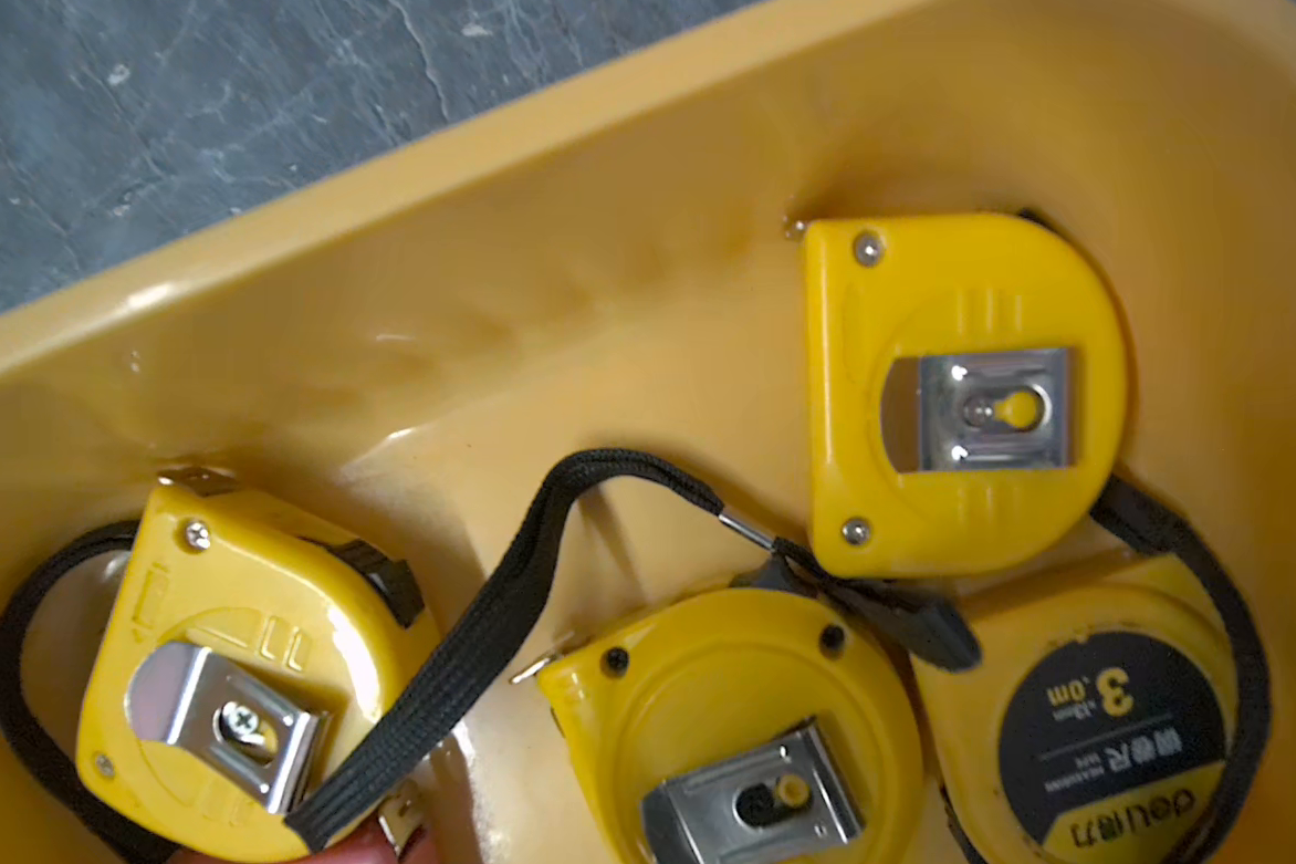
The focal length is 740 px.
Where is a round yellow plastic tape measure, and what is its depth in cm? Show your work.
Location: (1079, 734)
Opposite edges: (941, 769), (1235, 694)
Size in the image = sqrt((1235 - 941)^2 + (769 - 694)^2) = 303 px
True size ≈ 5.2 cm
Depth = focal length * true size / size in the image = 740 * 5.2 / 303 = 12.7 cm
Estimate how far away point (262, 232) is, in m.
0.09
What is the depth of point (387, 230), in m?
0.09
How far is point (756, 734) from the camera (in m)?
0.12
